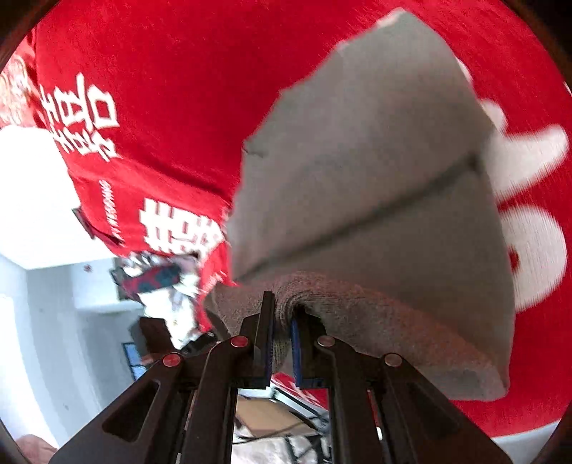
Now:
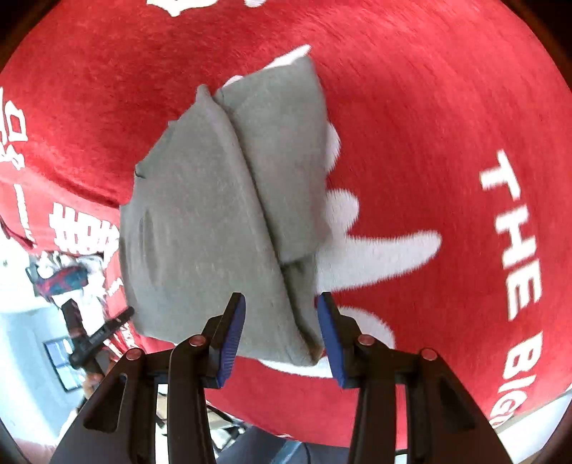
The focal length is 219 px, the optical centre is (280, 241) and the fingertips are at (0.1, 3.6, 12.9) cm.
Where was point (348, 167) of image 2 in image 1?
[483, 84]
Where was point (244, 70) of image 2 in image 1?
[348, 35]
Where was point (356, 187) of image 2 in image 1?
[495, 97]
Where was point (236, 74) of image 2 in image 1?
[342, 39]
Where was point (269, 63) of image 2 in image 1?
[372, 25]
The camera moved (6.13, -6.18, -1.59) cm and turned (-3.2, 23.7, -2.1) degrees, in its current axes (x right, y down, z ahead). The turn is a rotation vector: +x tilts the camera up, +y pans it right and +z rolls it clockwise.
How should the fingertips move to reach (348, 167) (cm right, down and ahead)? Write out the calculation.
Match in image 1: (483, 84)
Lens distortion: too large to triangulate
Depth by eye ≈ 12.8 cm
Right of the camera ≈ 4.3 cm
Down from the camera ≈ -4.6 cm
From the fingertips = (right, down, depth) - fingertips = (4.3, -4.6, 12.8) - (0.1, 3.6, 12.9) = (4.2, -8.2, -0.1) cm
If I closed now, would that point be between the fingertips? no
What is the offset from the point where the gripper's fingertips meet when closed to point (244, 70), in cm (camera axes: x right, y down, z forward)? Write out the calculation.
Match in image 1: (348, 35)
Lens distortion: too large to triangulate
Depth by eye ≈ 18.3 cm
Right of the camera ≈ -4.0 cm
Down from the camera ≈ -18.7 cm
From the fingertips = (right, down, depth) - fingertips = (-4.0, -18.7, 18.3) - (0.1, 3.6, 12.9) = (-4.1, -22.3, 5.4) cm
If I closed now, would that point be between the fingertips? no
